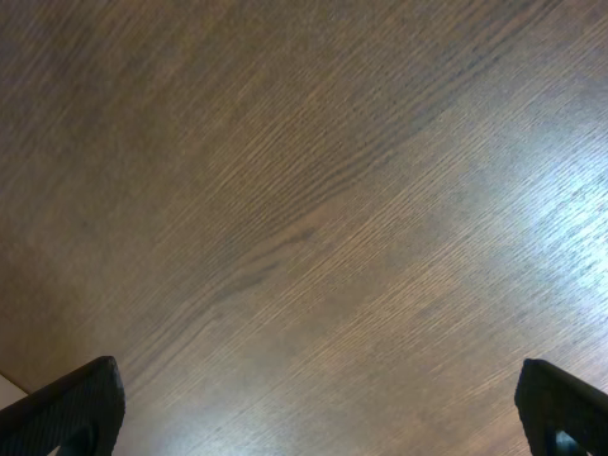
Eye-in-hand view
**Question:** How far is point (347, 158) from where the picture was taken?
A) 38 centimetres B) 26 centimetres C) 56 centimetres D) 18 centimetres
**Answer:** B

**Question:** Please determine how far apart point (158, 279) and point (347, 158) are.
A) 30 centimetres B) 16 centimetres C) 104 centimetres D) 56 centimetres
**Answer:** B

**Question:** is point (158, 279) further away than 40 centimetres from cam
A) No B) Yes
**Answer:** A

